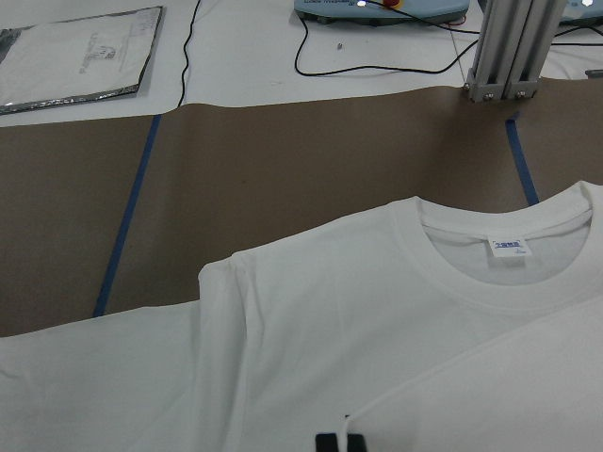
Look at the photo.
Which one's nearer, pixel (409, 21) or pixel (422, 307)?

pixel (422, 307)

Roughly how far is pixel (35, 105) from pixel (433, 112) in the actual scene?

approximately 65.8 cm

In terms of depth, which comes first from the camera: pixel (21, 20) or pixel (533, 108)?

pixel (533, 108)

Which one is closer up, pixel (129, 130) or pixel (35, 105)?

pixel (129, 130)

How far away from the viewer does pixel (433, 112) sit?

approximately 47.8 cm

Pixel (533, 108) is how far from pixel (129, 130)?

approximately 46.1 cm

